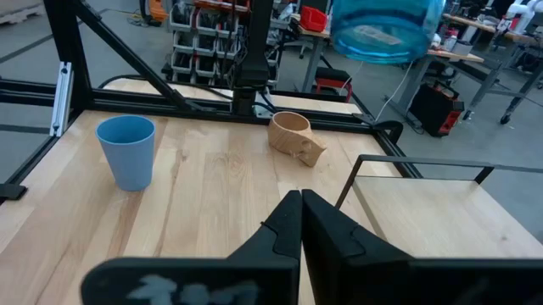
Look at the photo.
**Suppose I flip the picture like a mirror. Where does the wooden mug land relative to the blue cup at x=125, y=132: left or right?**
left

**In a horizontally flipped copy of this photo, which side would the blue cup be on compared with the wooden mug, right or left?**
right

**Which way should the wrist camera pan, right or left, to push the teal tumbler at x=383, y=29 out of the image soonest?**
left

**If this scene were split into depth-ordered layers for compositing, would the layer for the teal tumbler sit above the layer for the wooden mug?**
yes

**If the gripper ignored the item closer to the image's top edge, which of the wooden mug or the teal tumbler would it pick?**
the wooden mug

